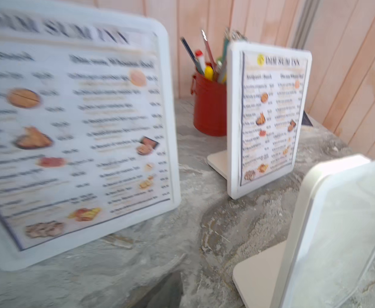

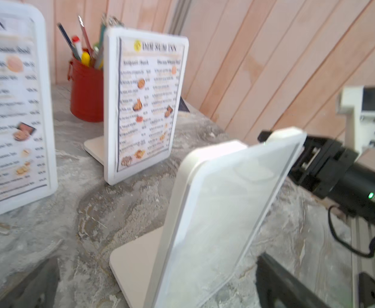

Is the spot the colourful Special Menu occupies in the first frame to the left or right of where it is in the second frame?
Right.
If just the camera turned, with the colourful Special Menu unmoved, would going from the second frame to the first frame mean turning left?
Yes.
